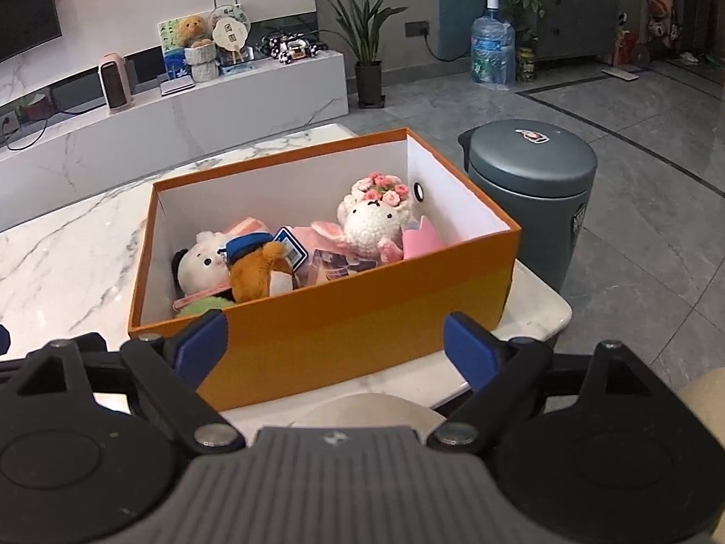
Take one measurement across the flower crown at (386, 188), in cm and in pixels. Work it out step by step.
Actual size ≈ 5.8 cm
Opposite edges: (355, 183), (408, 193)
Size in the image = sqrt((408 - 355)^2 + (193 - 183)^2) = 54 px
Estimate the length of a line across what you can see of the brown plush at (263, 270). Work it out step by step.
Actual size ≈ 5.1 cm
Opposite edges: (230, 281), (288, 263)
Size in the image = sqrt((288 - 230)^2 + (281 - 263)^2) = 61 px
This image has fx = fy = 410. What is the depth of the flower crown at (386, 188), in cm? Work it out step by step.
Depth = focal length * actual size / size in the image = 410 * 5.8 / 54 = 44.0 cm
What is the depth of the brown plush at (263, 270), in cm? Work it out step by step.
Depth = focal length * actual size / size in the image = 410 * 5.1 / 61 = 34.3 cm
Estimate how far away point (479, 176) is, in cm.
68.3
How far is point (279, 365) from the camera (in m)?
0.294
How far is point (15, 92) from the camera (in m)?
1.374
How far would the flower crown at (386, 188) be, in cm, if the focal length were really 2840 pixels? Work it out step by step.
Depth = focal length * actual size / size in the image = 2840 * 5.8 / 54 = 305.0 cm
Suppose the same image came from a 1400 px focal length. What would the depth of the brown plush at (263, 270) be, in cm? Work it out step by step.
Depth = focal length * actual size / size in the image = 1400 * 5.1 / 61 = 117.0 cm
